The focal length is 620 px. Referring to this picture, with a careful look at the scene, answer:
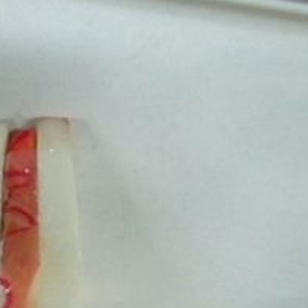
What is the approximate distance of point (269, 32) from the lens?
0.740 feet

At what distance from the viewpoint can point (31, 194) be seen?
0.17m

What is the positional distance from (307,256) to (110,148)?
0.286 ft

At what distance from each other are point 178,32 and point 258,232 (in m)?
0.08

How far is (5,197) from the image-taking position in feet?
0.56

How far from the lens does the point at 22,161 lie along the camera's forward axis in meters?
0.18

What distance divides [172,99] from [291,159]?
1.97 inches

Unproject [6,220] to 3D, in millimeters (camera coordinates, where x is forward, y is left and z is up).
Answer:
(166, 40, -18)

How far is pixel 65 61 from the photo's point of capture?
21.2 cm

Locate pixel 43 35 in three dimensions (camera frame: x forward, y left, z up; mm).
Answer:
(209, 38, 40)

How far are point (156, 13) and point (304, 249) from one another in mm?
104

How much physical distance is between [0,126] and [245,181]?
0.300 feet

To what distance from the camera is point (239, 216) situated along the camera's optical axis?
0.23m

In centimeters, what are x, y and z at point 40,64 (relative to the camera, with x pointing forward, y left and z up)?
(21.1, 3.9, 3.1)

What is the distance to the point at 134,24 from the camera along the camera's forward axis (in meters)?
0.21

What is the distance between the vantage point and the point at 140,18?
21.5cm

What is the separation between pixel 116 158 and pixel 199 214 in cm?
3.8

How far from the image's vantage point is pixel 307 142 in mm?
236

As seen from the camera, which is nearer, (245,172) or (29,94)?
(29,94)
